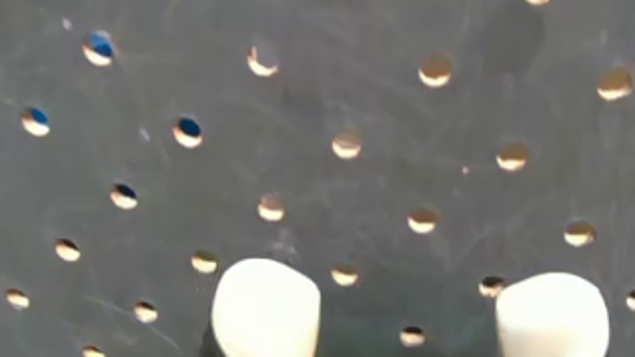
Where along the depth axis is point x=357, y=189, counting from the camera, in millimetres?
106

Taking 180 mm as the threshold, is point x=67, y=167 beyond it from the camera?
No.

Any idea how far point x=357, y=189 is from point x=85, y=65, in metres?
0.046

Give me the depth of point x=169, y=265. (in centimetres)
12.0

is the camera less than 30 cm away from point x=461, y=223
Yes.

